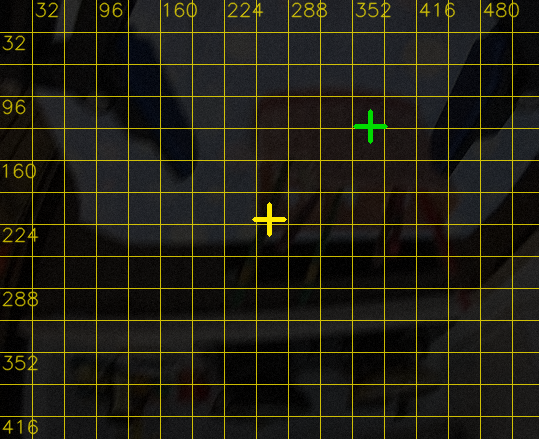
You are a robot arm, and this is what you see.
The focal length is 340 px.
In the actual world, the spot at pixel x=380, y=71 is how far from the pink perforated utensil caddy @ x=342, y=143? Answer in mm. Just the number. 106
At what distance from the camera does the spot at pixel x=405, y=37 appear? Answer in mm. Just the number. 292
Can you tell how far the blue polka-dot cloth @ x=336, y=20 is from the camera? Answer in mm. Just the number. 284
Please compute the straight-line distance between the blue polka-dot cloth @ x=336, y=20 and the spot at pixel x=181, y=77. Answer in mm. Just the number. 167
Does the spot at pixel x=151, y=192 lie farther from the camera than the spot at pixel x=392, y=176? Yes
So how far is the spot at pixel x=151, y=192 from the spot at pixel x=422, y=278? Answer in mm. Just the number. 702
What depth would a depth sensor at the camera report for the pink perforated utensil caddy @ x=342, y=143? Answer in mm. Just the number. 303
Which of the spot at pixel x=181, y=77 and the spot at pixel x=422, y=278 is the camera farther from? spot at pixel x=422, y=278
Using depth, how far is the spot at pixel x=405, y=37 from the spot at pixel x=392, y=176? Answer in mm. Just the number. 157
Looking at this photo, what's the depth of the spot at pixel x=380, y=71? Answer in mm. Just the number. 328
